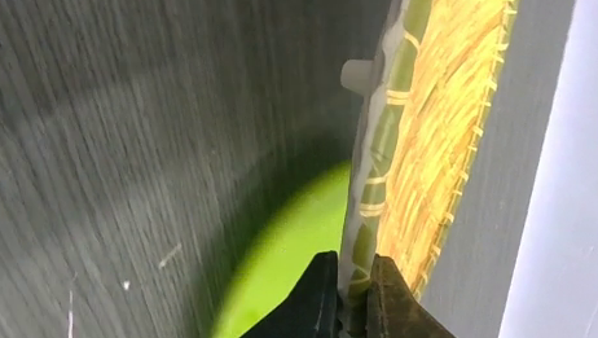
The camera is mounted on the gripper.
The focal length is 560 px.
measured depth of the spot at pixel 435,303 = 42 centimetres
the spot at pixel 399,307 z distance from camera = 10 centimetres
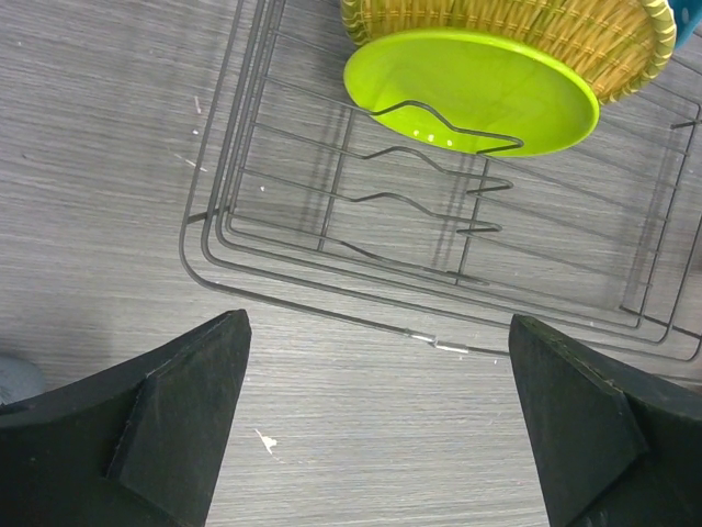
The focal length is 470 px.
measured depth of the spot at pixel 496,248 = 39 centimetres
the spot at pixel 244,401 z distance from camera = 35 centimetres
